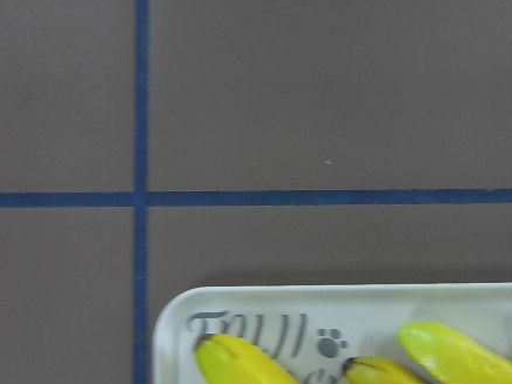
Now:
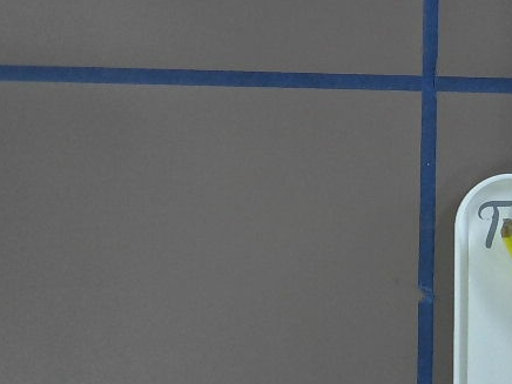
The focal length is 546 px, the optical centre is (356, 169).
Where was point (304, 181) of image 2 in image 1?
[21, 297]
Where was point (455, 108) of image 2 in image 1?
[166, 222]
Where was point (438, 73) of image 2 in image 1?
[149, 188]
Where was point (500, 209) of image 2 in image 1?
[209, 321]
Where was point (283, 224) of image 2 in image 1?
[1, 340]
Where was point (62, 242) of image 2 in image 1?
out of view
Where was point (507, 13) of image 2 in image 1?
[215, 130]
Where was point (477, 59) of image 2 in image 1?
[186, 174]
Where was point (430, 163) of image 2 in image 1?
[141, 277]
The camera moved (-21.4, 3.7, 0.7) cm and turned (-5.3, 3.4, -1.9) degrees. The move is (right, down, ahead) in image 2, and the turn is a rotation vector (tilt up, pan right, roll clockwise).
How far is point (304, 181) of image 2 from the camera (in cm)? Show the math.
Same point in image 1: (21, 297)
Lens distortion: small
Without the rotation = (21, 297) rotated by (5.3, -3.4, 1.9) degrees = (-23, 237)
Shift in x = -23 - 304 = -327 px
Pixels from centre = -23 - 356 = -379 px
Depth = (focal length * move right - pixels from centre * move ahead) / shift = (546 * (-21.4) - (-379) * 0.7) / (-327) = (-11684.4 - (-265.3)) / (-327) = -11419.1 / (-327) = 34.9 cm
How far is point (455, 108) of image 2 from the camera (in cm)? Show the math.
Same point in image 1: (166, 222)
Lens distortion: small
Without the rotation = (166, 222) rotated by (5.3, -3.4, 1.9) degrees = (129, 165)
Shift in x = 129 - 455 = -326 px
Pixels from centre = 129 - 356 = -227 px
Depth = (focal length * move right - pixels from centre * move ahead) / shift = (546 * (-21.4) - (-227) * 0.7) / (-326) = (-11684.4 - (-158.9)) / (-326) = -11525.5 / (-326) = 35.4 cm
